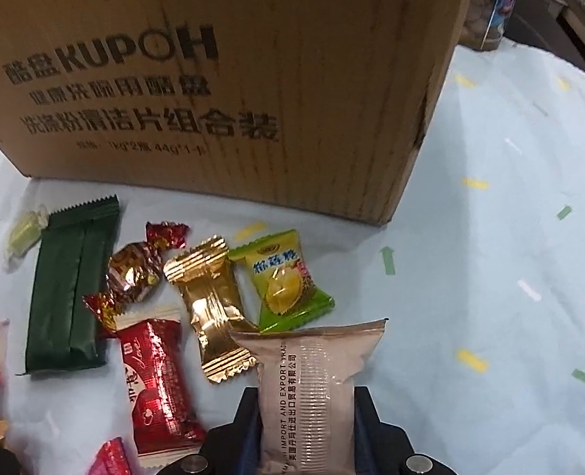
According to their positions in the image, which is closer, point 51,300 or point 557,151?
point 51,300

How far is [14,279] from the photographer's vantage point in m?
0.156

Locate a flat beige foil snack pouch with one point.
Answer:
(309, 405)

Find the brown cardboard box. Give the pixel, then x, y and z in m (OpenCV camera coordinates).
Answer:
(197, 55), at (-0.028, -0.055, 0.092)

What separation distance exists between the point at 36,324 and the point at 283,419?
12.8cm

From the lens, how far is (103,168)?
16.2 cm

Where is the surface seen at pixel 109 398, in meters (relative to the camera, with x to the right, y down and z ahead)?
(-0.079, 0.065, 0.124)

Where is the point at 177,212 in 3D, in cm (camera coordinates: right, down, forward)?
(-5.5, -1.3, 16.5)

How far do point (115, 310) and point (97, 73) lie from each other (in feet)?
0.314

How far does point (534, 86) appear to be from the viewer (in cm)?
21.5

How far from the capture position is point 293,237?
0.145 metres

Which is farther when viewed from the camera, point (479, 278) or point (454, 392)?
point (479, 278)

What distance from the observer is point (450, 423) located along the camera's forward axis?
0.113 m

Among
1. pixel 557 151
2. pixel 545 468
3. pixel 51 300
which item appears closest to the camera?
pixel 545 468

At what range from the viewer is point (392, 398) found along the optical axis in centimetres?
12.0

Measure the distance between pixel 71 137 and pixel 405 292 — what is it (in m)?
0.168

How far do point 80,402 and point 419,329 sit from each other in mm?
151

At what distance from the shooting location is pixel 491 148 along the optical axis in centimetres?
18.0

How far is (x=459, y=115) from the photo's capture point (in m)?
0.193
